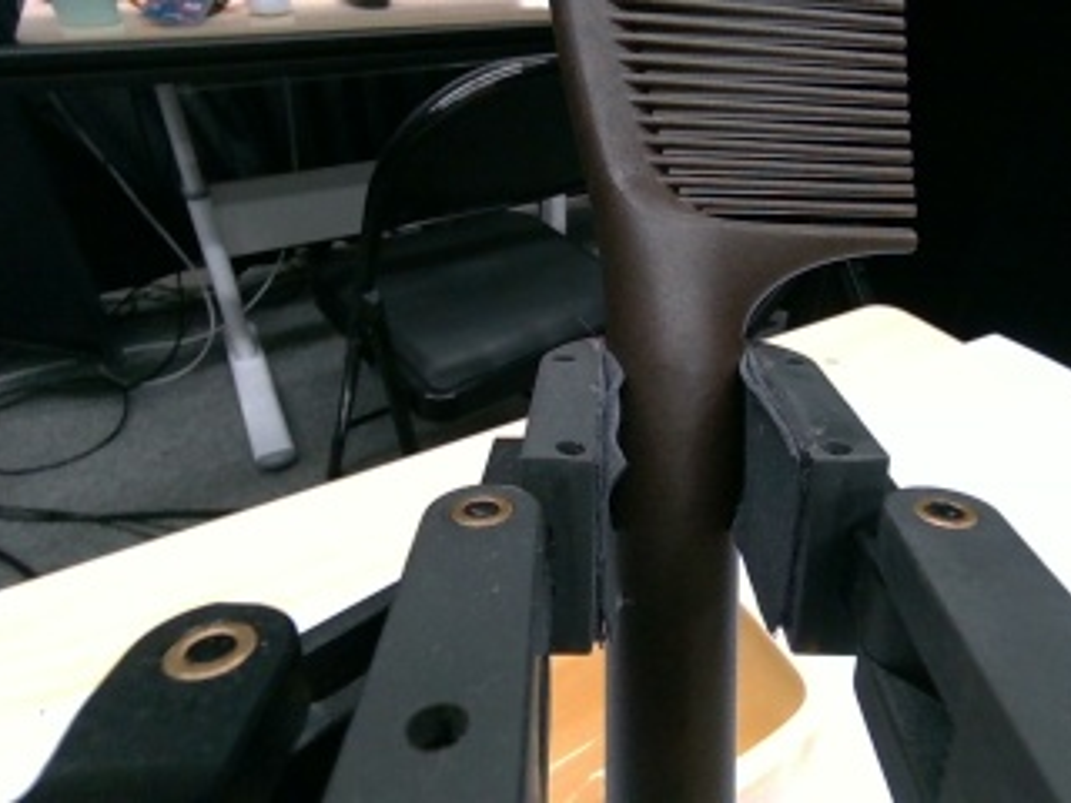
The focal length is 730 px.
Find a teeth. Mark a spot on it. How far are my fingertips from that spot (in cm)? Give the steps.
Where the fingertips would meet: pixel (687, 414), depth ≈ 11.2 cm
Teeth: pixel (768, 81), depth ≈ 10.7 cm
Forward = object depth - fingertip depth = 10.7 - 11.2 = -0.5 cm
Right of the fingertips ≈ 1.2 cm
Down from the fingertips ≈ -4.9 cm
Distance = sqrt(forward^2 + right^2 + down^2) = sqrt((-0.5)^2 + 1.2^2 + (-4.9)^2) = 5.1 cm
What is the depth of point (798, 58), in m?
0.107
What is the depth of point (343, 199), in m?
1.495
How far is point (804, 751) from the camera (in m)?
0.173
